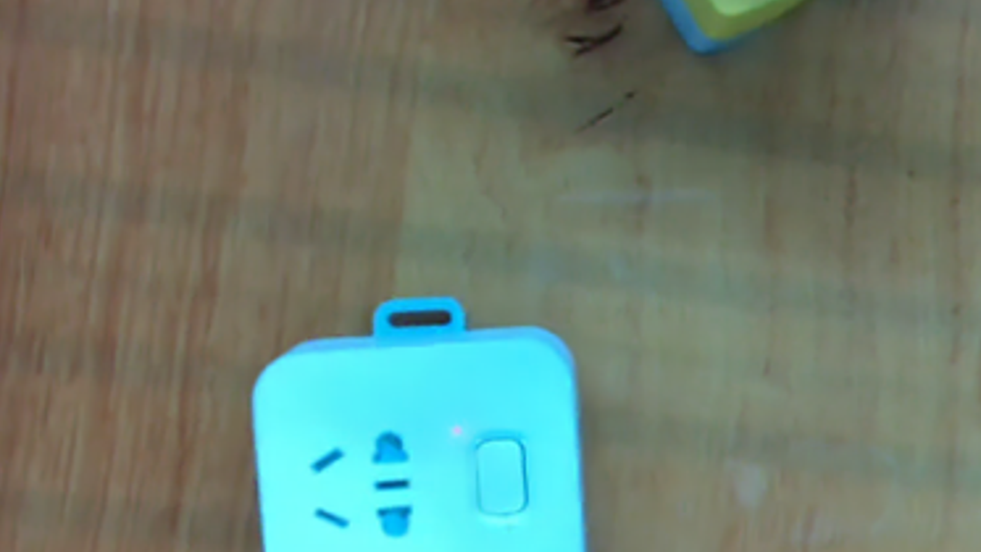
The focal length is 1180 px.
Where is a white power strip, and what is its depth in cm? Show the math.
Pixel: (414, 419)
Edges: (261, 511), (580, 485)
Apparent size = √((580 - 261)² + (511 - 485)²) = 320 px
Actual size ≈ 7.4 cm
Distance = focal length × actual size / apparent size = 1180 × 7.4 / 320 = 27.3 cm
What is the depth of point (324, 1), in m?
0.294
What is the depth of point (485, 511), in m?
0.279
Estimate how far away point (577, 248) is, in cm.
30.4
